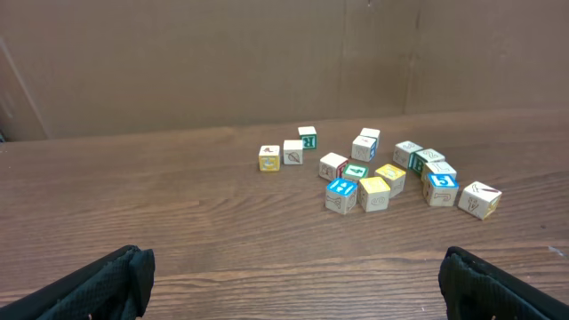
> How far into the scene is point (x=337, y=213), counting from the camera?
36.4 centimeters from the camera.
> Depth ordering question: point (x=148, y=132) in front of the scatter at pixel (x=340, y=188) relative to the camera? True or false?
false
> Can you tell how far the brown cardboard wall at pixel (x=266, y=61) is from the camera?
About 57.5 centimeters.
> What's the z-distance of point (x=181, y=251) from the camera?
Looks like 32.1 centimeters.
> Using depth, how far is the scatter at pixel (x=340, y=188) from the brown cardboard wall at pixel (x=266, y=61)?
The distance is about 33.6 centimeters.
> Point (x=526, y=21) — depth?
56.2 centimeters, roughly.
